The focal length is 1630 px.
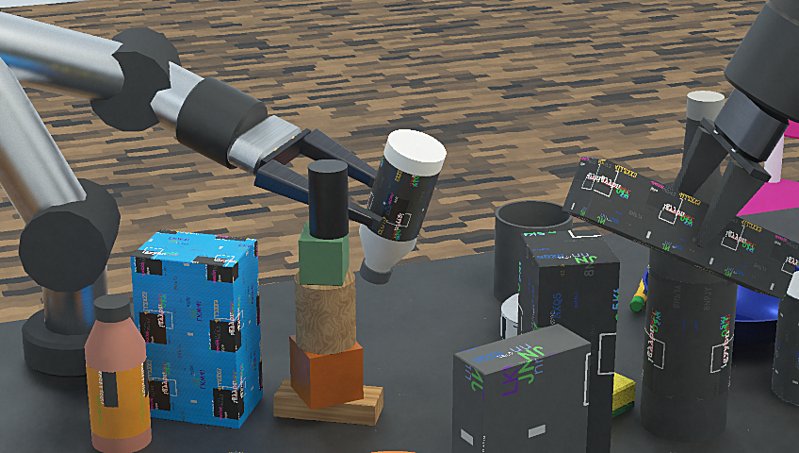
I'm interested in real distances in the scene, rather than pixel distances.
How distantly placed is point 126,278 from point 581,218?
7.947 feet

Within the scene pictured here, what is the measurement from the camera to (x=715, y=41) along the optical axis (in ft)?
17.395

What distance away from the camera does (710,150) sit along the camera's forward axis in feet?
4.050

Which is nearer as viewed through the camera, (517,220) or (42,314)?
(42,314)

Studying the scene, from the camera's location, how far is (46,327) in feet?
5.066

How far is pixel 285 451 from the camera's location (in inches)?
54.99

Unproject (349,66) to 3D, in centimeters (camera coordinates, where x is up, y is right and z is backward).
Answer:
(49.5, -15.6, -504.0)

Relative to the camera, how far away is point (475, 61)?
5088mm

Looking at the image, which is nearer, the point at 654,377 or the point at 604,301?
the point at 604,301

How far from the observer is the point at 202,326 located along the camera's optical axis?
1.404 metres

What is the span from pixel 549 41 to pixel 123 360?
407.1 centimetres

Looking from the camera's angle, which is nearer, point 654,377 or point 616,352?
point 654,377

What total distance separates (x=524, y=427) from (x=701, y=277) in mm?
265

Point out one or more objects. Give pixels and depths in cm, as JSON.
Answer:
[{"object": "cube", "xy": [326, 376], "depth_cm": 141.7}, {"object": "bottle", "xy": [688, 327], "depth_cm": 137.1}]

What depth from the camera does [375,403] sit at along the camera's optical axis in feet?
4.707

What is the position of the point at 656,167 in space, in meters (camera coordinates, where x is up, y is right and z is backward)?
(0.151, 0.659, -4.173)

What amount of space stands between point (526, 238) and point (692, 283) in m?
0.154

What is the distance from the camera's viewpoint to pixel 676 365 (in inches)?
54.59
